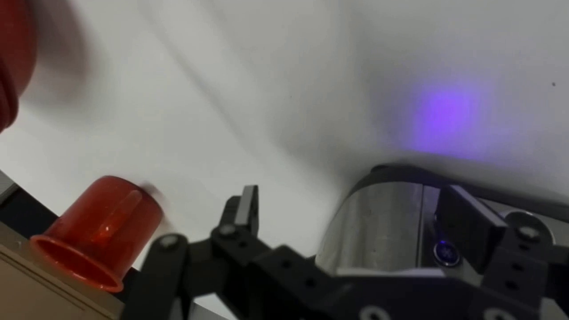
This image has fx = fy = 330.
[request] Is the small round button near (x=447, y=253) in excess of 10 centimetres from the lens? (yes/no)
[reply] yes
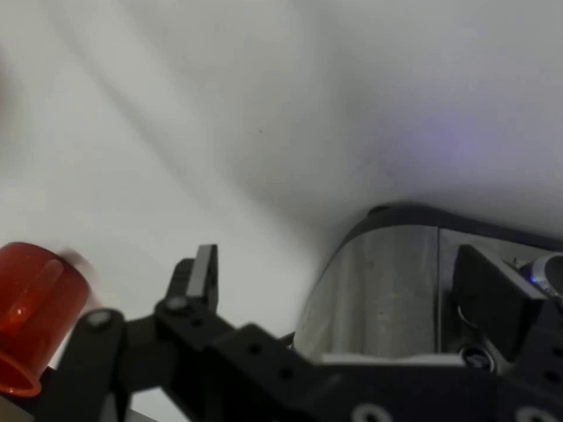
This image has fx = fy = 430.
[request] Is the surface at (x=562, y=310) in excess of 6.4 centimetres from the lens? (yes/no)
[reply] yes
